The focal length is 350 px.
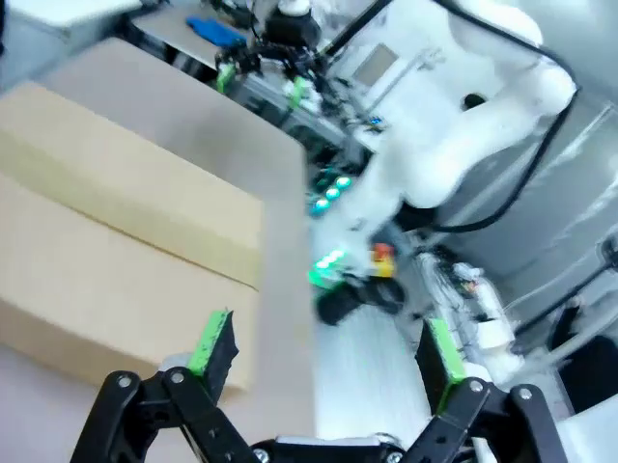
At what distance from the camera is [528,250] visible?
260.9 cm

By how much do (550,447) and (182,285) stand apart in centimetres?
27.6

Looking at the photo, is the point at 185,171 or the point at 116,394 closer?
the point at 116,394

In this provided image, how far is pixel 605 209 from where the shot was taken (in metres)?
2.114

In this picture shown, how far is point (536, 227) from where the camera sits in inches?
102.52

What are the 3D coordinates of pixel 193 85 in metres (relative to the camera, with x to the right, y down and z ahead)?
(-0.281, -0.367, 0.764)

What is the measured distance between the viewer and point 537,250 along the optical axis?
254.5cm

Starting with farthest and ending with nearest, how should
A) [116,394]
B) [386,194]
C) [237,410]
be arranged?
[386,194] → [237,410] → [116,394]

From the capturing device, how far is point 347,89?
2445mm

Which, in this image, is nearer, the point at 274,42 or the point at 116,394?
the point at 116,394

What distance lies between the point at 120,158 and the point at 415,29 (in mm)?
2796

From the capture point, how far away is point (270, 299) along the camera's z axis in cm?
49.0

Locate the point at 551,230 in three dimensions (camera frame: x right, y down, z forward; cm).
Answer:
(206.1, -5.5, 248.1)

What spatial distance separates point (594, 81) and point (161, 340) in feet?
12.319

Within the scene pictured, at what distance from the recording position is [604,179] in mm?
2157

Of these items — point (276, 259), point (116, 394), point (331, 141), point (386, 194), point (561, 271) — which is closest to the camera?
point (116, 394)

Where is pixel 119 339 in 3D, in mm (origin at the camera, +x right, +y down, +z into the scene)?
(-133, 72, 213)

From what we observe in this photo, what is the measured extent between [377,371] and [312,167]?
139.5 centimetres

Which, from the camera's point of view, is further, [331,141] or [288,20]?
[331,141]

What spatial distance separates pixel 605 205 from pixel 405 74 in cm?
207.2

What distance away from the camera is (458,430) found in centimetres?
8.2

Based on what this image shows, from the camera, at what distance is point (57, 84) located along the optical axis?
1.514 ft

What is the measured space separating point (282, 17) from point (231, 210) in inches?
10.35
